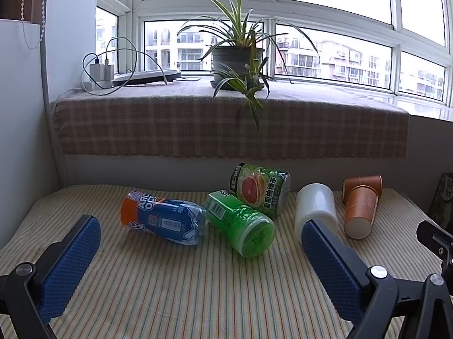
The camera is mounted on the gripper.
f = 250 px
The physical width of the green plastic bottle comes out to 2 inches.
